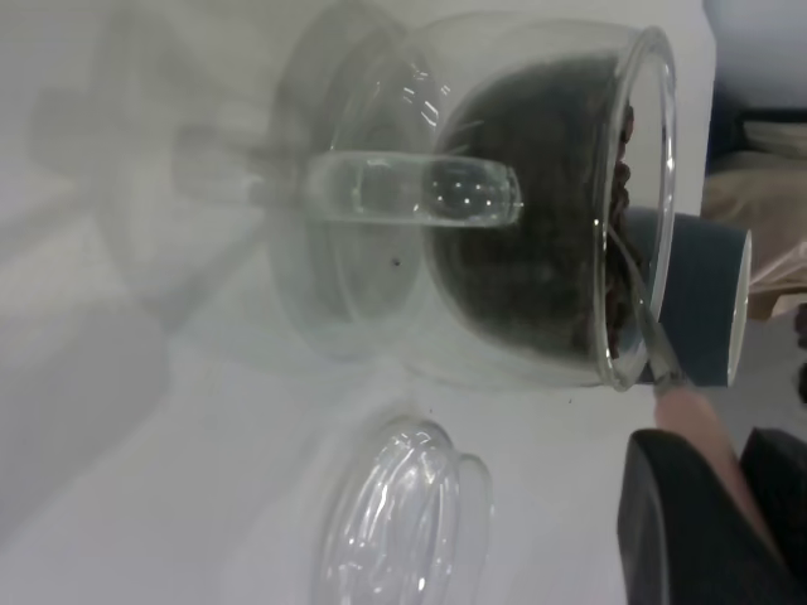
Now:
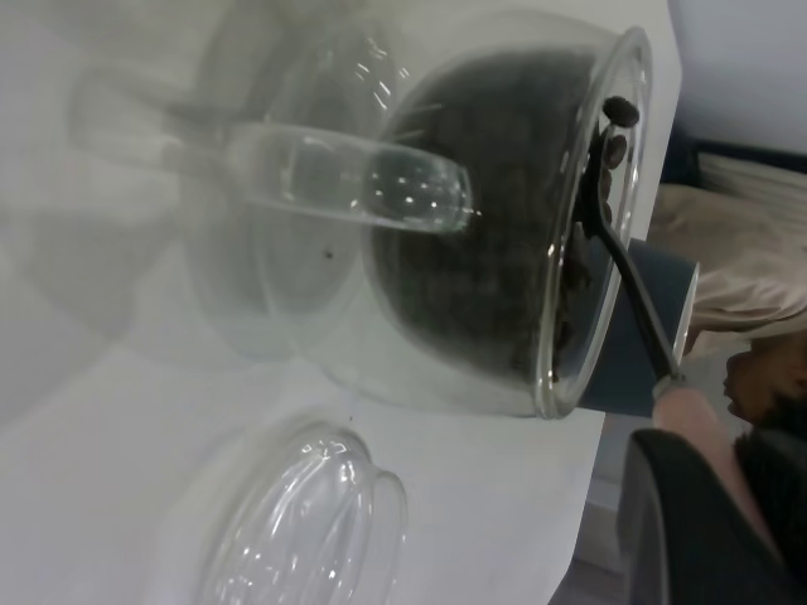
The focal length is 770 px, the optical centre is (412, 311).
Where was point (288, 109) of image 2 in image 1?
[348, 137]
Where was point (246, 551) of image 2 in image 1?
[351, 540]
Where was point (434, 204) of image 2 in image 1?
[489, 202]
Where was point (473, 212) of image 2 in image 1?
[523, 205]
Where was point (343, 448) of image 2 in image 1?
[427, 437]
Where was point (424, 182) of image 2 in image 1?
[477, 183]
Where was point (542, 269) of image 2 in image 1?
[590, 254]
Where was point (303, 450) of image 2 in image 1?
[390, 443]
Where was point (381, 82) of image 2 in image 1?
[426, 102]
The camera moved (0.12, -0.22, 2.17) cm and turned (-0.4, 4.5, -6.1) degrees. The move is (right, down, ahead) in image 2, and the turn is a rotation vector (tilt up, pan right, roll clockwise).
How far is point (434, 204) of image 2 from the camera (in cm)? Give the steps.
Match in image 1: (489, 202)
Lens distortion: small
With the camera's turn undone = (489, 202) rotated by (0.4, -4.5, 6.1) degrees = (440, 203)
Shift in x = 440 − 434 = 6 px, too small to triangulate
Depth ≈ 14.7 cm
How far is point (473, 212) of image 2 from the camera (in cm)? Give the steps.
Match in image 1: (523, 205)
Lens distortion: small
With the camera's turn undone = (523, 205) rotated by (0.4, -4.5, 6.1) degrees = (473, 210)
Shift in y = 210 − 212 = -2 px, too small to triangulate
Depth ≈ 14.9 cm
